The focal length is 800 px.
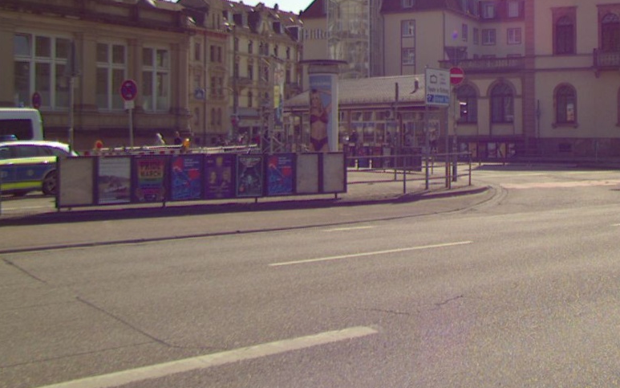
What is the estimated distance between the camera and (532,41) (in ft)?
155

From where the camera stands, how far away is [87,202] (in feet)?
51.7

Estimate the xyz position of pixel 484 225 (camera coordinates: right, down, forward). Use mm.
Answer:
(2828, 495, 12672)

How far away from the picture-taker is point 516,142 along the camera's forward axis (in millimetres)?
48977

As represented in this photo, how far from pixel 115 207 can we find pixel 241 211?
241 centimetres

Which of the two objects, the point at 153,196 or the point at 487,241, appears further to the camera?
the point at 153,196

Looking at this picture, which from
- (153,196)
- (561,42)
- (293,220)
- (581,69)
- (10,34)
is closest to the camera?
(293,220)

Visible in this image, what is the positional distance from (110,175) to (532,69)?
120 feet

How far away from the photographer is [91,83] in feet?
115

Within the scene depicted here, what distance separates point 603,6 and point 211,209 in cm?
3618

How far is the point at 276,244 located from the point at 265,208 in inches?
238

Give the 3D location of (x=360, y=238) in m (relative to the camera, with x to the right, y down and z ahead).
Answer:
(0.73, 0.60, 11.36)

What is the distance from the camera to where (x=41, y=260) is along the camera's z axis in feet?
33.6

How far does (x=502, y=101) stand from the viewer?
49.7 meters

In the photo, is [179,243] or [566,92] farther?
[566,92]

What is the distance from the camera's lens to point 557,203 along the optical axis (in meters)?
17.3

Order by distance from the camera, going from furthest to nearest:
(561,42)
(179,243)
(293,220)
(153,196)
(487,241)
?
(561,42), (153,196), (293,220), (179,243), (487,241)

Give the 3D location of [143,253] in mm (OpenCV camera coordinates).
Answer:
(-2032, 693, 10557)

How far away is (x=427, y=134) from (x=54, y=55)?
26.6 m

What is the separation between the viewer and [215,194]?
17.0m

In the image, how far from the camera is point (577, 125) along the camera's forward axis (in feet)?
152

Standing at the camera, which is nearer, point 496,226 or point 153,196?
point 496,226

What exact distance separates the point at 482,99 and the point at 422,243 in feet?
135
